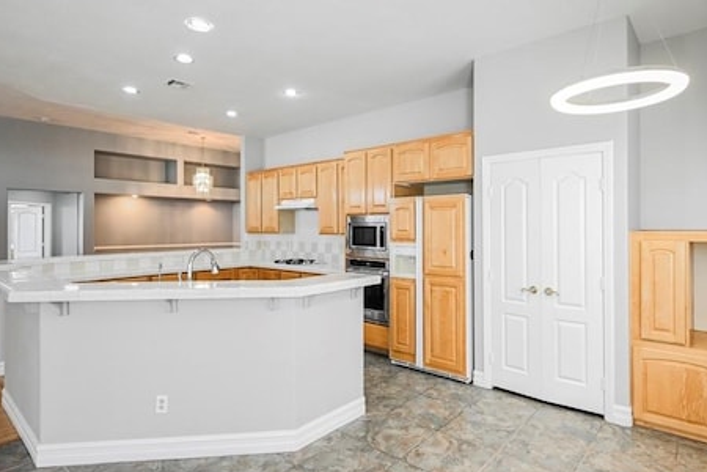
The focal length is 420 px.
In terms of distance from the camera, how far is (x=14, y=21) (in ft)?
10.7

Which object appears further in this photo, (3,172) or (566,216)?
(3,172)

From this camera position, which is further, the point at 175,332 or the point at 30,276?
the point at 30,276

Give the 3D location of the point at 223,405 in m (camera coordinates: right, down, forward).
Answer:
(-0.82, 1.08, 2.79)

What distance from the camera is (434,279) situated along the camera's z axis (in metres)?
4.13

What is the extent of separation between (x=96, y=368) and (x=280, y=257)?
429 cm

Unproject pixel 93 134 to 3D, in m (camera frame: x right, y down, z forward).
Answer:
(-5.04, -2.00, 8.52)

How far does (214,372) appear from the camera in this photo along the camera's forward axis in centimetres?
278

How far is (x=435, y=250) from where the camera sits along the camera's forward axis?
410cm

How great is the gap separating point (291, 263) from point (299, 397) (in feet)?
11.2

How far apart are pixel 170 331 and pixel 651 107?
396 centimetres

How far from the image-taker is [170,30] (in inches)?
132

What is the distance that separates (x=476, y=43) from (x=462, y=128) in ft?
4.22

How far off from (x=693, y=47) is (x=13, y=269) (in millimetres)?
6146

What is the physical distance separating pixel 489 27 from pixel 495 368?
284cm

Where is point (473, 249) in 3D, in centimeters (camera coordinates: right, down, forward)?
(115, 12, 388)

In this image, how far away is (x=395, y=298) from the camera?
4.51 metres

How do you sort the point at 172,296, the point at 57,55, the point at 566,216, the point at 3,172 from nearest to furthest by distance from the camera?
the point at 172,296 < the point at 566,216 < the point at 57,55 < the point at 3,172

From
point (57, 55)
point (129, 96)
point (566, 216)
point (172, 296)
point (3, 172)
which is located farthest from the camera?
point (3, 172)

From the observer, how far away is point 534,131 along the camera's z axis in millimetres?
3315

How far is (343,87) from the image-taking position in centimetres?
458

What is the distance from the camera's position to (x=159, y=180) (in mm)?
9673

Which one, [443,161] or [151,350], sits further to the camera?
[443,161]
